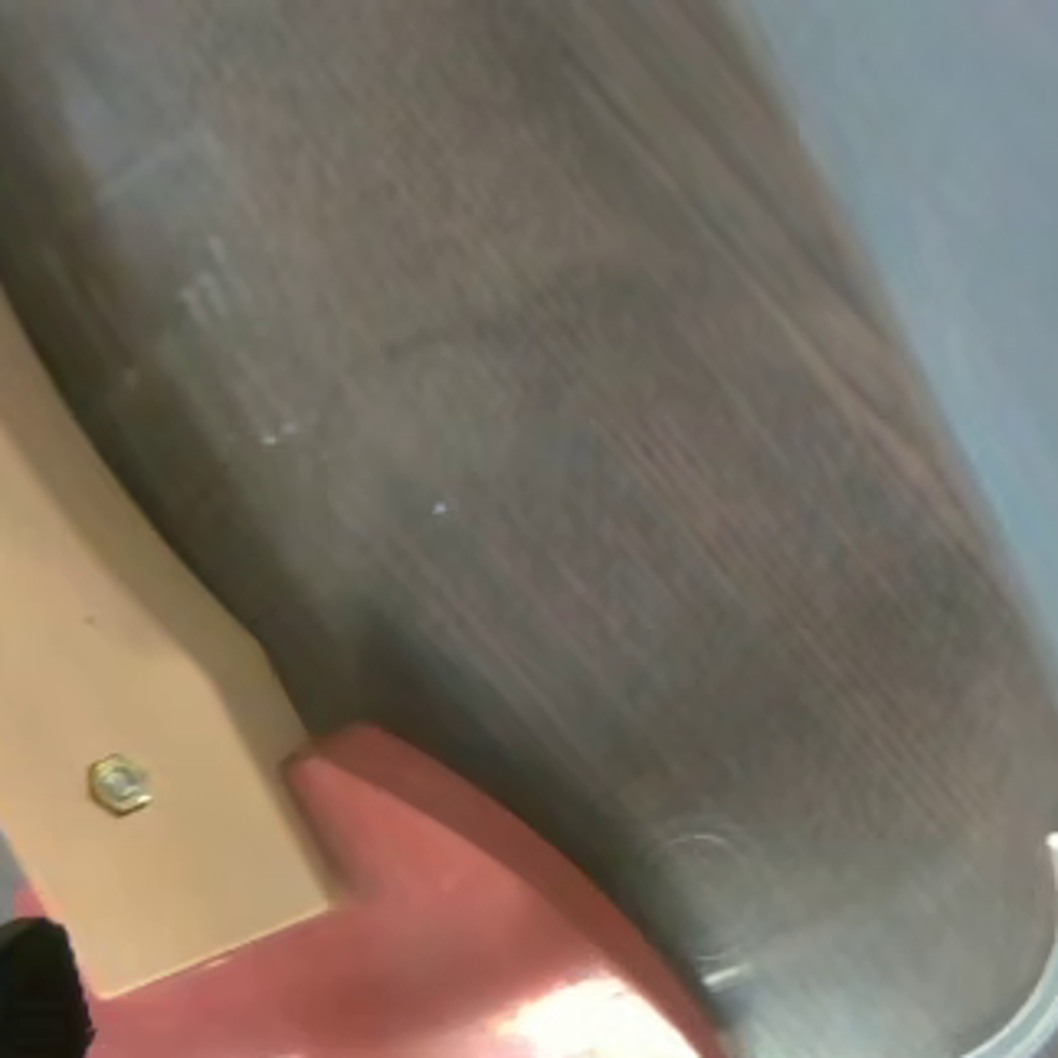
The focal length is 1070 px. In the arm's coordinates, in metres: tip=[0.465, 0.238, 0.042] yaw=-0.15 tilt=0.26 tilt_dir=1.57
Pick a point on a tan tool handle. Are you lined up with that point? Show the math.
Tan tool handle: pixel (99, 656)
Going straight down, the gripper lands at: (595, 786)
Offset right in the image ≈ -0.056 m
Offset up in the image ≈ 0.022 m
Image right, in the arm's axes = (cos(yaw), sin(yaw)) = (cos(-0.15), sin(-0.15)) = (0.989, -0.149)
Image up, in the arm's axes = (-sin(yaw), cos(yaw)) = (0.149, 0.989)
Move = offset right * image right + offset up * image up = -0.056 * (0.989, -0.149) + 0.022 * (0.149, 0.989) = (-0.052, 0.030) m
Target = tip + move = (0.465, 0.238) + (-0.052, 0.030) = (0.413, 0.268) m
Length of the move = sqrt((-0.052)^2 + 0.030^2) = 0.060 m
Lined up (within 0.02 m)? 0.060 >= 0.02, so no
